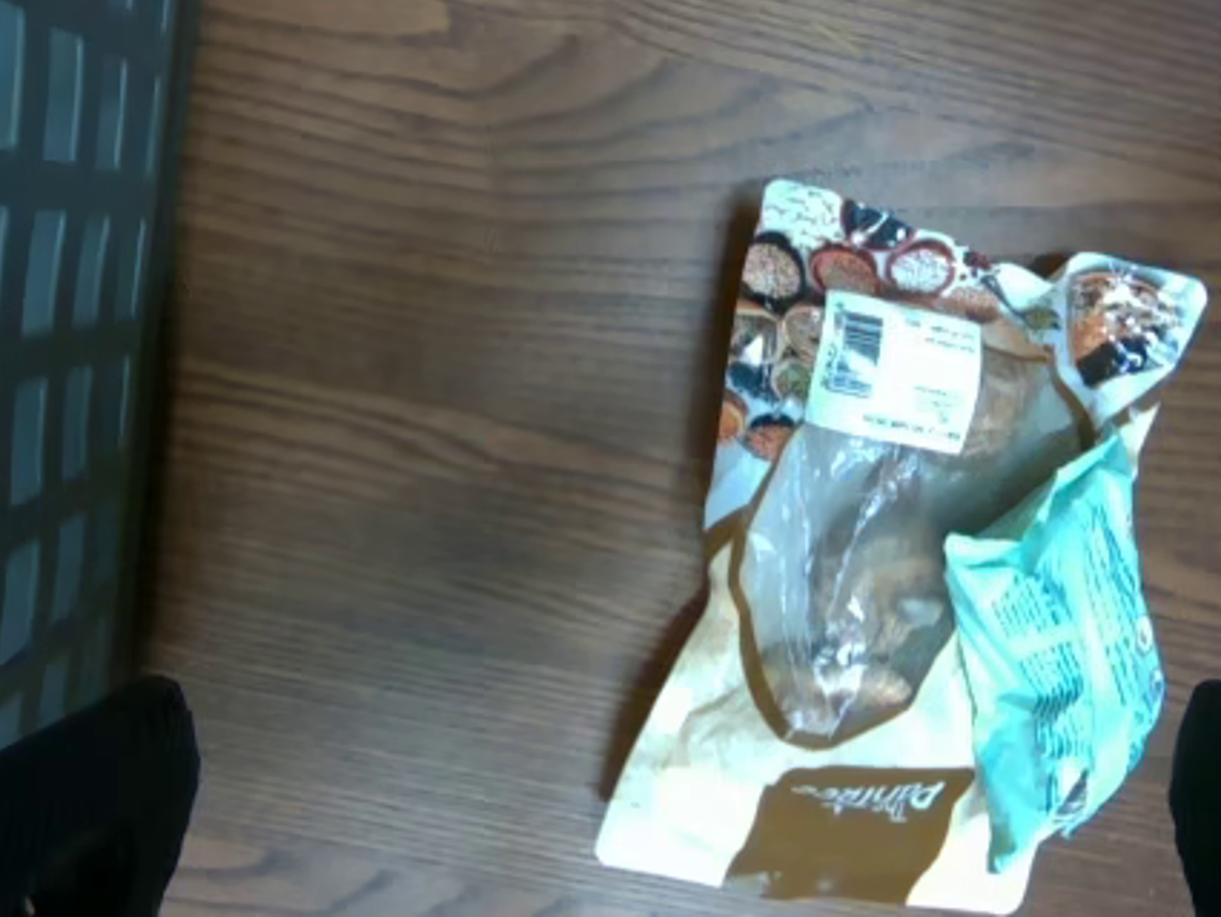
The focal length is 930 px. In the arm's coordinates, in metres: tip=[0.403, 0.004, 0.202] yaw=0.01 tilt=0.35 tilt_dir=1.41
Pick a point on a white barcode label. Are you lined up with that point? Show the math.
White barcode label: at (892, 391)
Spot straight below the gripper: (630, 437)
Error right in the image ≈ 0.076 m
Error up in the image ≈ 0.019 m
Image right, in the arm's axes = (cos(yaw), sin(yaw)) = (cos(0.01), sin(0.01)) = (1.000, 0.010)
Image up, in the arm's axes = (-sin(yaw), cos(yaw)) = (-0.010, 1.000)
Move = error right × image right + error up × image up = 0.076 × (1.000, 0.010) + 0.019 × (-0.010, 1.000) = (0.076, 0.020) m
Target = tip + move = (0.403, 0.004) + (0.076, 0.020) = (0.479, 0.024) m
Length of the move = √(0.076² + 0.020²) = 0.079 m
Lined up (within 0.02 m)? 0.079 ≥ 0.02, so no
